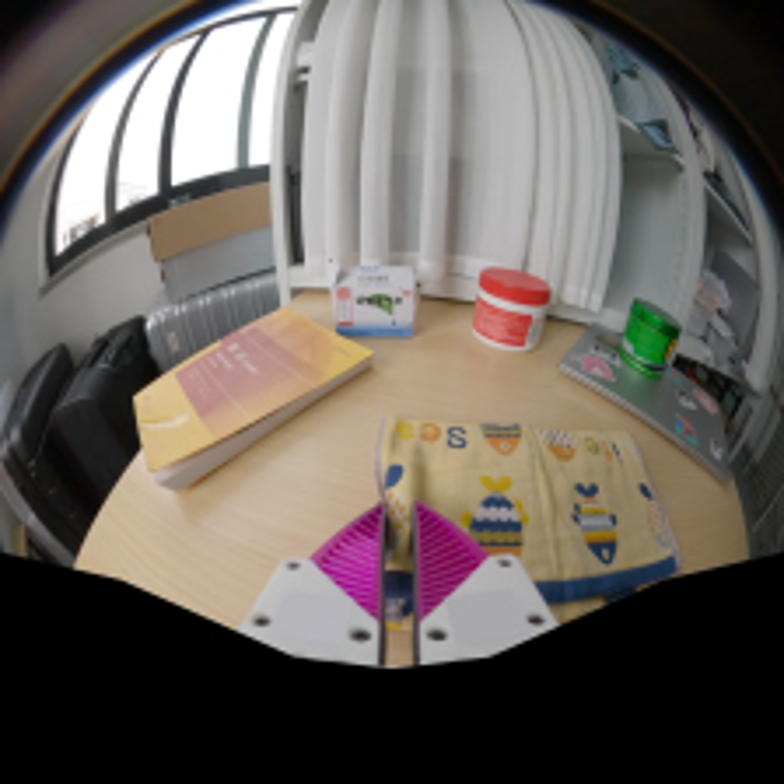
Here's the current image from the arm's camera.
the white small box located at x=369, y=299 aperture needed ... 10 cm
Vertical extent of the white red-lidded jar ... 9 cm
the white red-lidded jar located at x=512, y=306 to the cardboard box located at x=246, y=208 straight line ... 62 cm
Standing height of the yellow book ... 3 cm
